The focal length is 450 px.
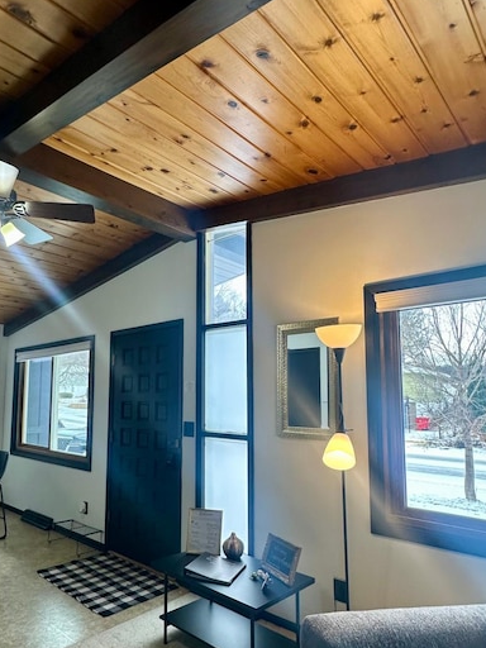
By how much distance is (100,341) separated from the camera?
441cm

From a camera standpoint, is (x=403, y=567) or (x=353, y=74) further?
(x=403, y=567)

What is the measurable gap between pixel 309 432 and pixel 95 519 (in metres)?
2.62

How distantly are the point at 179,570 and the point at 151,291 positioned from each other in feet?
7.73

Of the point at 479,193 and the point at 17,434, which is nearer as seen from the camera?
the point at 479,193

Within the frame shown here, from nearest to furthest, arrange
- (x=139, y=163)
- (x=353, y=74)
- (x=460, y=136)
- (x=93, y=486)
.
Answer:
1. (x=353, y=74)
2. (x=460, y=136)
3. (x=139, y=163)
4. (x=93, y=486)

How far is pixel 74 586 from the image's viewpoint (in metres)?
3.15

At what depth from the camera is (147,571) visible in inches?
139

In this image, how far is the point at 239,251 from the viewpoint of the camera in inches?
138

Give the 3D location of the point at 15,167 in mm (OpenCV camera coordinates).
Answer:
(-1140, -768, 2197)

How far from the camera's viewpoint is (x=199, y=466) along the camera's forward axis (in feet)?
11.1

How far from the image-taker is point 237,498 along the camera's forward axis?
10.4ft

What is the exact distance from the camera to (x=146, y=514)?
368 cm

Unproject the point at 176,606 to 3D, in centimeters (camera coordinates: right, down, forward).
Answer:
(-45, 192, 285)

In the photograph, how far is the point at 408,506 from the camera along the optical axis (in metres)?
2.42

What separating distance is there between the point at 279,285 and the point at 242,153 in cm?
87

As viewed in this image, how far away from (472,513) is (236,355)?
1.75 meters

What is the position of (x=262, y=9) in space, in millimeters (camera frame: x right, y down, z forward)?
(53, -1070, 1659)

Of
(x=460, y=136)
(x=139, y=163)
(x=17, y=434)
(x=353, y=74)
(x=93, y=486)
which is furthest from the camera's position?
(x=17, y=434)

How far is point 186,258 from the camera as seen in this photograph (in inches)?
147

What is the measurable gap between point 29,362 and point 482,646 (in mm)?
5376

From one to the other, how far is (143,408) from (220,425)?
2.94 ft

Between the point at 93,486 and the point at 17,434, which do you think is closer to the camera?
the point at 93,486
